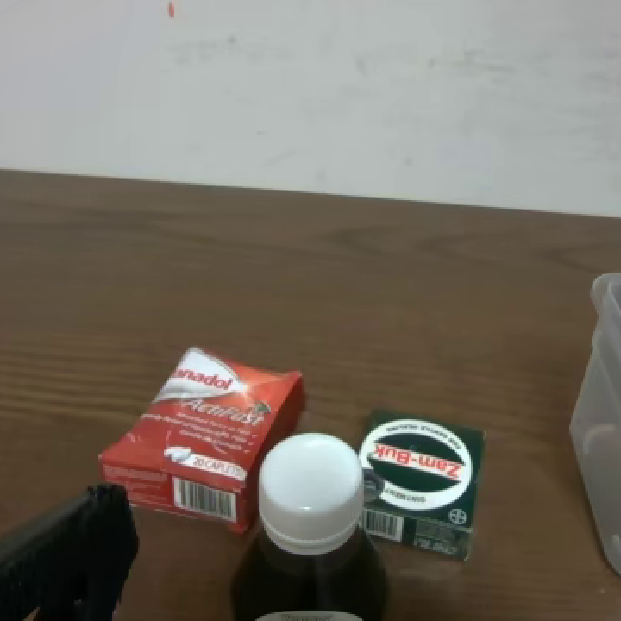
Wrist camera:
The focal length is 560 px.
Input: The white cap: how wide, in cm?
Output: 2.9 cm
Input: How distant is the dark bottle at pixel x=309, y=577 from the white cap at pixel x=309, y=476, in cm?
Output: 3.2 cm
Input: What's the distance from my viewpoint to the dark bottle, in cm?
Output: 16.5 cm
